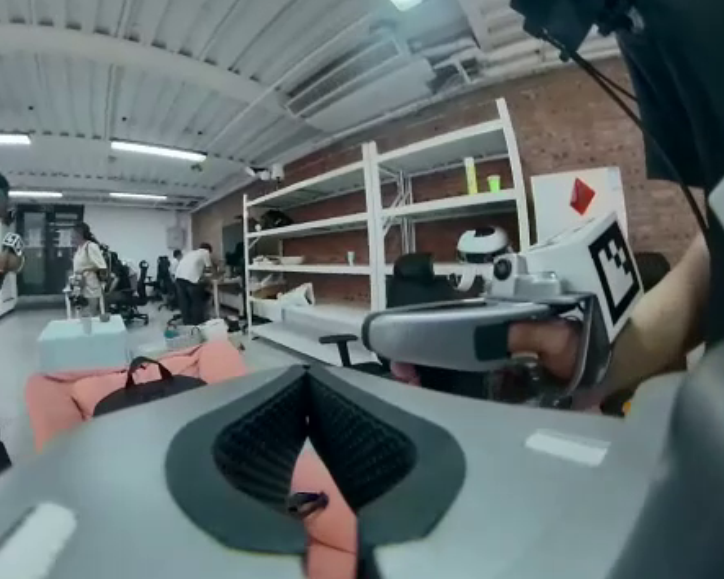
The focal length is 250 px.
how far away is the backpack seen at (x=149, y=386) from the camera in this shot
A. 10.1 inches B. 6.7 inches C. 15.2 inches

C

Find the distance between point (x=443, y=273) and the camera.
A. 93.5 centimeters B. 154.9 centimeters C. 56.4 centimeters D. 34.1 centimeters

B

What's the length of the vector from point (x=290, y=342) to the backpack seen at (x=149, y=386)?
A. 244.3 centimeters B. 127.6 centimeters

A

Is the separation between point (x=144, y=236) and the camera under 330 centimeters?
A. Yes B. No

B

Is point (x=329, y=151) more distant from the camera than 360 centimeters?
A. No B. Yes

A

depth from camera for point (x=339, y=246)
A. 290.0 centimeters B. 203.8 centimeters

A

